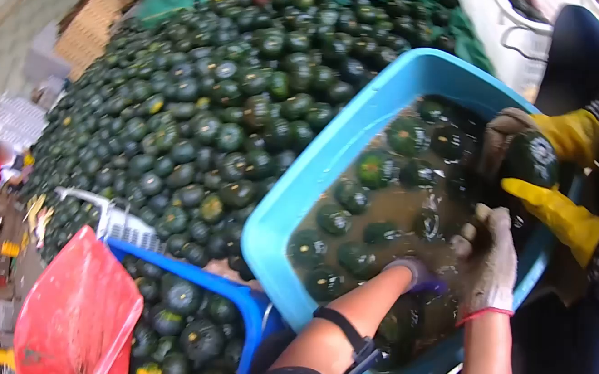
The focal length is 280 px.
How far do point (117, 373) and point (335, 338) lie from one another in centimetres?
42.2

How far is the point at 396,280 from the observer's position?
1.301 feet

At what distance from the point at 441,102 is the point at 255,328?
0.611m

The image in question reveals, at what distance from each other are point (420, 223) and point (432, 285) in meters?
0.137

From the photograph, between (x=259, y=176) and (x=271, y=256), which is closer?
(x=271, y=256)

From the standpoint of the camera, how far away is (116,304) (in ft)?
1.500

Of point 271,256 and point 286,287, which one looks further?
point 271,256

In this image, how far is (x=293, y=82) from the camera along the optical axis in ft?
2.651

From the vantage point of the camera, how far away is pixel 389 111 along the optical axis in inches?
22.91

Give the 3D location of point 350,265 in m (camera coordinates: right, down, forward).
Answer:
(0.104, 0.154, 0.539)

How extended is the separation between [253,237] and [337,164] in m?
0.236

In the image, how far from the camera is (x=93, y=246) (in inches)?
22.68

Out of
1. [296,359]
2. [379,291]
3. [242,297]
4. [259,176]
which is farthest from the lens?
[259,176]

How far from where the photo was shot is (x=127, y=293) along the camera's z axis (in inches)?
17.25

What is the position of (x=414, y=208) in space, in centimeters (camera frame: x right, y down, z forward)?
(23.9, 4.1, 54.2)

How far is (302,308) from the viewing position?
19.04 inches

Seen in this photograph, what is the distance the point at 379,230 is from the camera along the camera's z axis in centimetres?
55.5

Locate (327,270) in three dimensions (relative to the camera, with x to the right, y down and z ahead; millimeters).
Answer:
(61, 174, 566)

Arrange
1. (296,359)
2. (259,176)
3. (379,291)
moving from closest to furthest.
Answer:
1. (296,359)
2. (379,291)
3. (259,176)

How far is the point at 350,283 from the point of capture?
541 millimetres

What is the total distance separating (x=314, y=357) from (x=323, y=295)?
0.284 metres

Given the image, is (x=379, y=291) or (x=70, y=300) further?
(x=70, y=300)

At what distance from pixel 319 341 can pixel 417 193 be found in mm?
385
